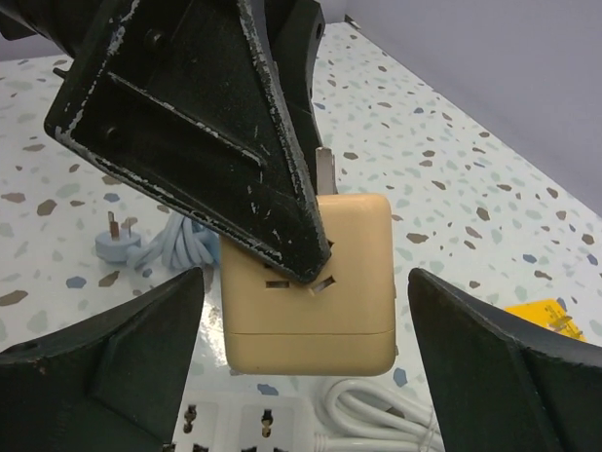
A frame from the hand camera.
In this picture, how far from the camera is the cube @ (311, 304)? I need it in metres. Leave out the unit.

0.117

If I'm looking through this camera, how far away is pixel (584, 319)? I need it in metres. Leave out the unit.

0.370

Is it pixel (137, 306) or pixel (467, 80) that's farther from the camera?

pixel (467, 80)

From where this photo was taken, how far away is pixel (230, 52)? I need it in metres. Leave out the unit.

0.107

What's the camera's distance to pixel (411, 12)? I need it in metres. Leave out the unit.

0.664

